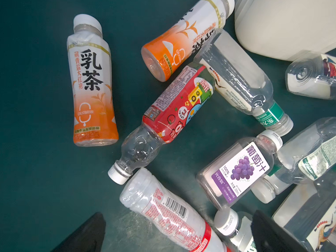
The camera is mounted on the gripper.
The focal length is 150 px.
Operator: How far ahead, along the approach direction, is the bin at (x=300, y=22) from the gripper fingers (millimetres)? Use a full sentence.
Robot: Projected onto the approach axis, the distance from the fingertips to the bin at (x=300, y=22) comes to 199 mm.
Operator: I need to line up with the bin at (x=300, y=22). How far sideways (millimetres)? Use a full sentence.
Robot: The off-center distance of the bin at (x=300, y=22) from the gripper centerline is 185 mm right.
